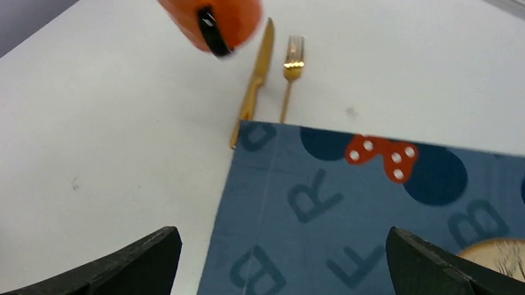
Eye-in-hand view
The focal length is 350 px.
The answer for where the cream plate near [523, 258] is vertically in the image relative to the red dotted bow near [398, 162] is down.
Moving the red dotted bow near [398, 162] over to the cream plate near [523, 258] requires a horizontal shift in the frame to the right.
